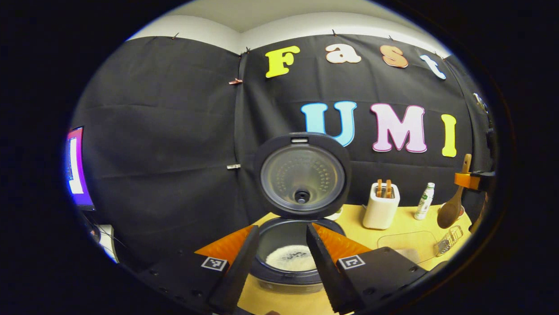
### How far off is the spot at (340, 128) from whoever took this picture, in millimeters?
Estimated at 731 millimeters.

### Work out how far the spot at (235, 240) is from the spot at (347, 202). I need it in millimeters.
About 817 millimeters.

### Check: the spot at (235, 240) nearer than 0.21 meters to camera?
yes

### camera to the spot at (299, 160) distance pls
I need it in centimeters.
It's 33 centimeters away.

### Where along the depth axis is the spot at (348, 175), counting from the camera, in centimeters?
Somewhere near 30 centimeters.

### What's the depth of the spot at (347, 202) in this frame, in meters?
I'd say 0.75 meters.

